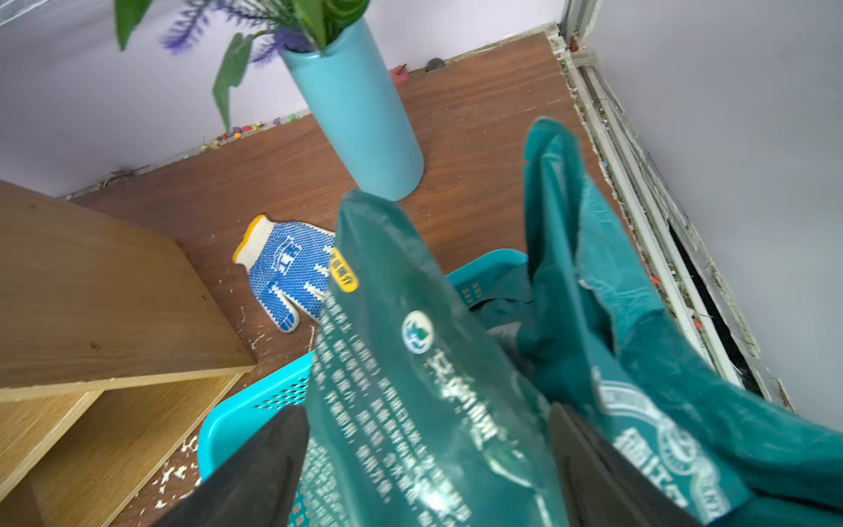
If y grows downward from the top of the photo, does the blue vase have a bigger y than the blue glove? Answer: No.
First claim: the blue vase is not nearer the camera than the blue glove. Second claim: the blue glove is not nearer the camera than the blue vase. Which is mistaken, the second claim or the first claim? Answer: The first claim.
Would shoving the blue glove rightward bring it closer to the middle of the picture? Answer: Yes.
Suppose someone insists the blue glove is not farther from the camera than the blue vase. Are they wrong or right? Answer: Wrong.
